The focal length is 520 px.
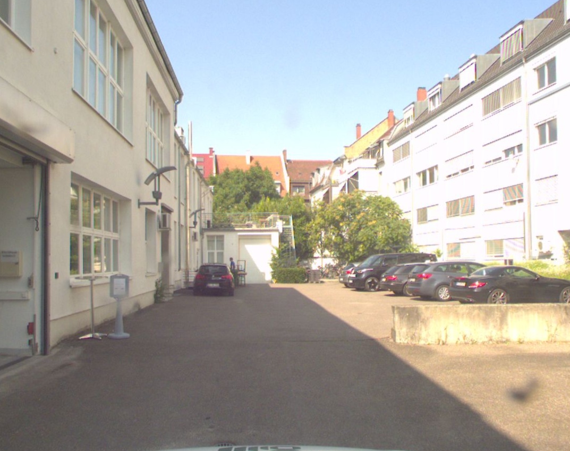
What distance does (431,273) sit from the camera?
63.6 ft

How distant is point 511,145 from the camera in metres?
31.9

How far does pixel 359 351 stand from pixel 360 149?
58.3 m

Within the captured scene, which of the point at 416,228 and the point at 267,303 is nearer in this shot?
the point at 267,303

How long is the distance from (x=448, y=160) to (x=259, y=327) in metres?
31.9

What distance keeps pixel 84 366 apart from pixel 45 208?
2863mm

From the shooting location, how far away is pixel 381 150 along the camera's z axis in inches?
2100

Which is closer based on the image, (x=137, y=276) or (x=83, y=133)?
(x=83, y=133)

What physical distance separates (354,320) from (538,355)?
5.55m

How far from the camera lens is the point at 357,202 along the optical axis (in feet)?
148

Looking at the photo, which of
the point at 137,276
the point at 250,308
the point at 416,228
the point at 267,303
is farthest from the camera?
the point at 416,228

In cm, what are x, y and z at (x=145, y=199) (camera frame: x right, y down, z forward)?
(-438, -80, 1600)

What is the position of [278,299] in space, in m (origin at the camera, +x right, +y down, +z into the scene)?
(-0.30, 3.02, 21.19)

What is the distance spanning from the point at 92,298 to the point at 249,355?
14.8 feet

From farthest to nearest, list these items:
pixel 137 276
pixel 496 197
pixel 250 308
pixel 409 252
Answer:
1. pixel 409 252
2. pixel 496 197
3. pixel 250 308
4. pixel 137 276

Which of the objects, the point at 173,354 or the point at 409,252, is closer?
the point at 173,354

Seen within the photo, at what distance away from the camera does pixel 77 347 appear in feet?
27.8

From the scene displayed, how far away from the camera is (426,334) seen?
9034mm

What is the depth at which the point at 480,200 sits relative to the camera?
34992 millimetres

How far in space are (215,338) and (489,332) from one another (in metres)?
4.82

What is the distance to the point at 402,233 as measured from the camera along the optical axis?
139 feet

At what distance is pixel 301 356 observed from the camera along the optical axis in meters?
7.92

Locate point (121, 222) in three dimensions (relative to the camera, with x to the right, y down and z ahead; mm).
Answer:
(-4592, -71, 14169)
